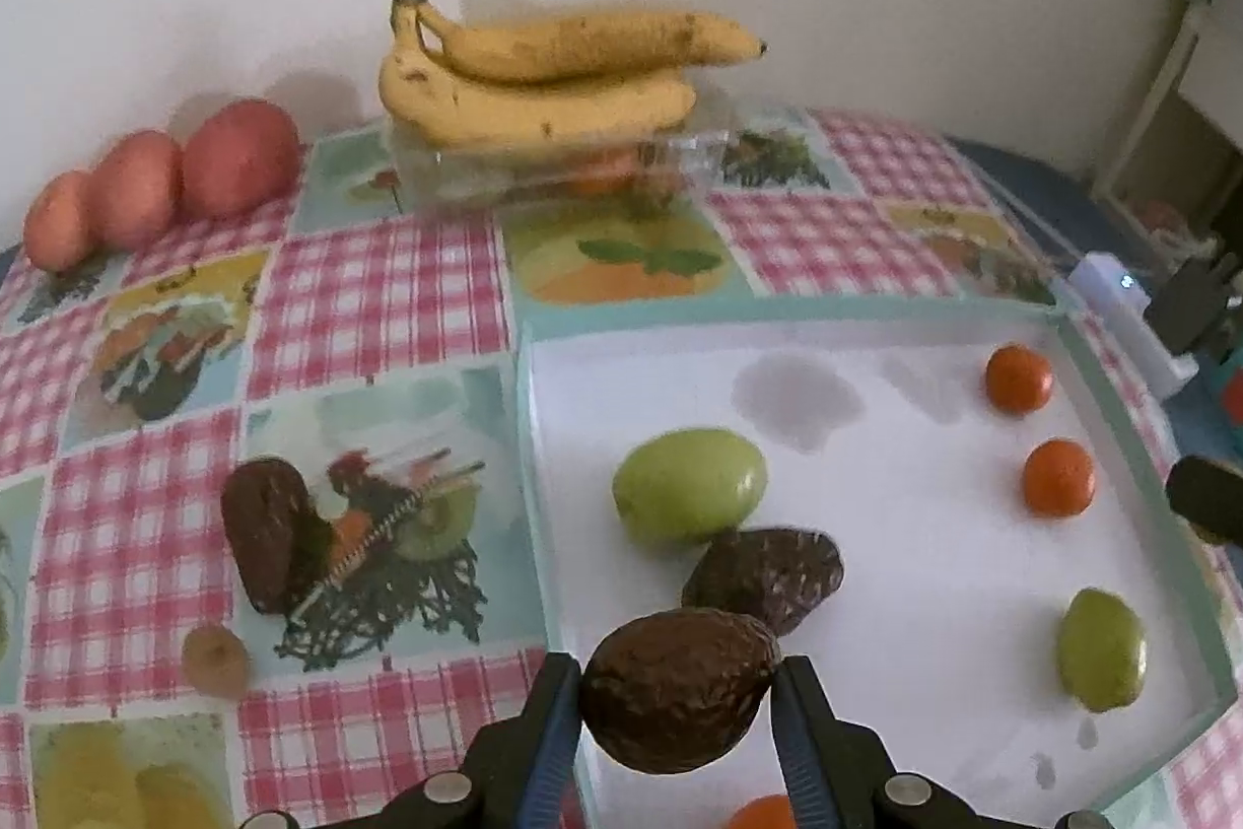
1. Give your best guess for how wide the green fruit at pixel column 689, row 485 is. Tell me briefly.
Probably around 35 millimetres.
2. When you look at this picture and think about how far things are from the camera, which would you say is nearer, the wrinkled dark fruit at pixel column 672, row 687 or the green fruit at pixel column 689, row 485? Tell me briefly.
It's the wrinkled dark fruit.
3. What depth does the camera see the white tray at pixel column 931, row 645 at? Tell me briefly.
Around 213 millimetres.
